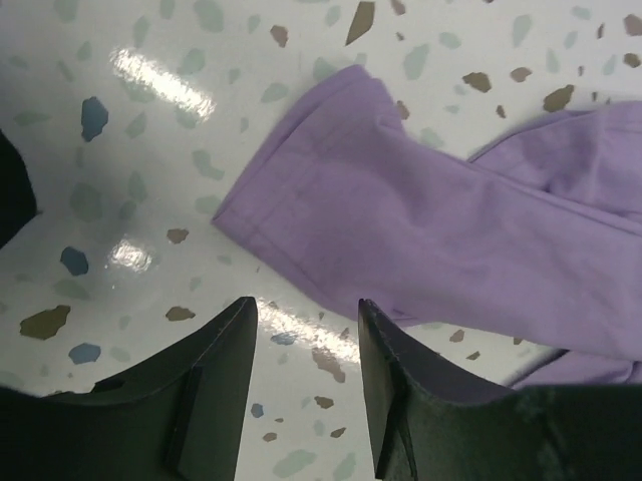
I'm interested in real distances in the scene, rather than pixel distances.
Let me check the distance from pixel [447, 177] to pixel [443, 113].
3.9 cm.
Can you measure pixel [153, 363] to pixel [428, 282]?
17.6 cm.
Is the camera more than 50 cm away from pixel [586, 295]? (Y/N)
N.
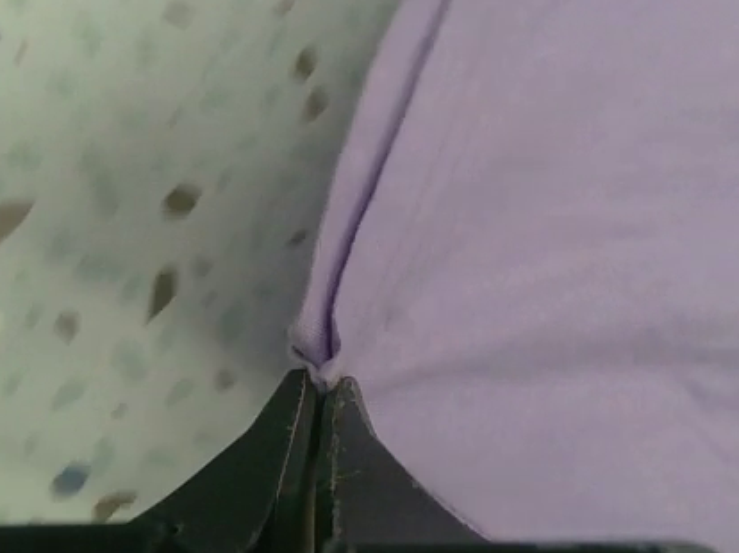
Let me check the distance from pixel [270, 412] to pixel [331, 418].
1.0 cm.
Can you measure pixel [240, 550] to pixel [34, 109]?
28.9 cm.
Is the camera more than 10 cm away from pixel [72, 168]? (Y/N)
Y.
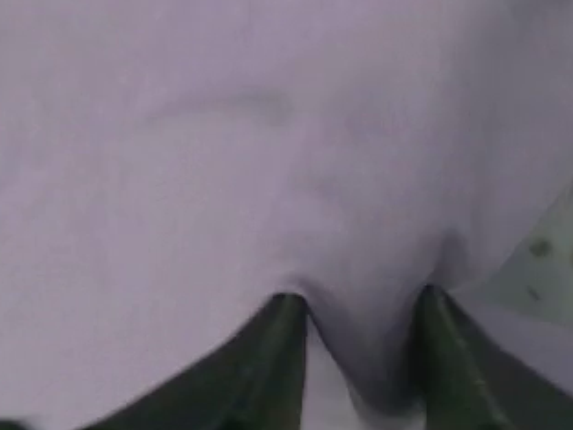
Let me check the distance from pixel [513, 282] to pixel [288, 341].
23.6 cm.
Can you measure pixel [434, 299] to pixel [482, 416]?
5.1 cm.
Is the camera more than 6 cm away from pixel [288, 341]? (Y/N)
Y.
